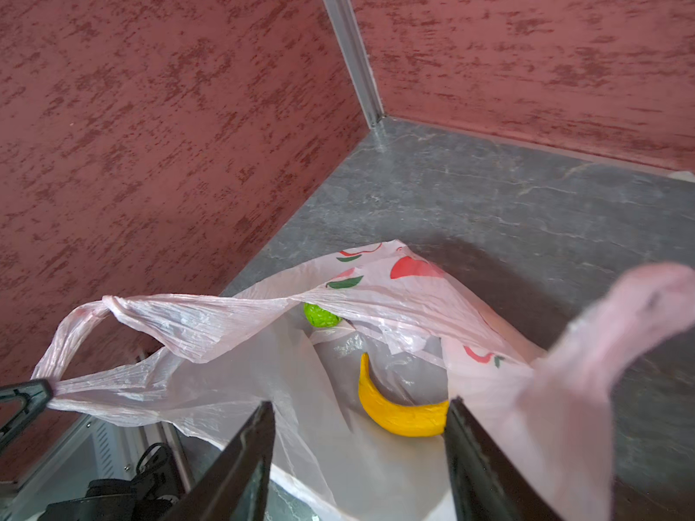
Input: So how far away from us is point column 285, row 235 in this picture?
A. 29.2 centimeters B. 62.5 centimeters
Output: B
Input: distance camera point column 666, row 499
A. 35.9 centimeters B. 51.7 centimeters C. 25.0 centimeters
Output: C
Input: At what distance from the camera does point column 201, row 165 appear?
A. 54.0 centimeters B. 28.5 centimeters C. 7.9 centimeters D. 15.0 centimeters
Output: A
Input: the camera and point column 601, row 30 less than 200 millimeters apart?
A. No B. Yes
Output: A
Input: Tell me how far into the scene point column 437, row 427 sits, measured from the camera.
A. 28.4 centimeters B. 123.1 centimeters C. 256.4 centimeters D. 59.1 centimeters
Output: A
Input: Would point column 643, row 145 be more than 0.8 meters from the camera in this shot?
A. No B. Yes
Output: A
